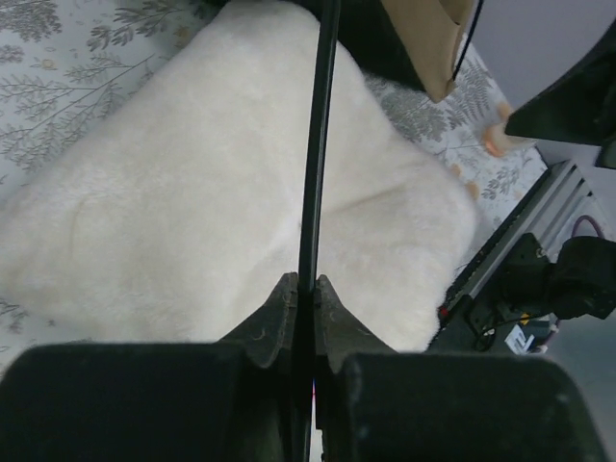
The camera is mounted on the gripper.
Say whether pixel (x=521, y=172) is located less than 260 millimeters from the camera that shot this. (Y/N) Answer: N
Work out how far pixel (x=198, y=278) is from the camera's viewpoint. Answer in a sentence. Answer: I'd estimate 244 millimeters.
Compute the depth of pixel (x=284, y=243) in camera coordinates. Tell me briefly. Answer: About 310 millimeters.
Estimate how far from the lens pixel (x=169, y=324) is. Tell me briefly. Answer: Roughly 247 millimeters from the viewpoint.
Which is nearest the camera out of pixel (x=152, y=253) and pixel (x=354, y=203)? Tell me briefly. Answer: Looks like pixel (x=152, y=253).
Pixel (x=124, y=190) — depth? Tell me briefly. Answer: Close to 235 millimeters.
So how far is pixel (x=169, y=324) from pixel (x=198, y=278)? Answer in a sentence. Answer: They're about 37 millimeters apart.
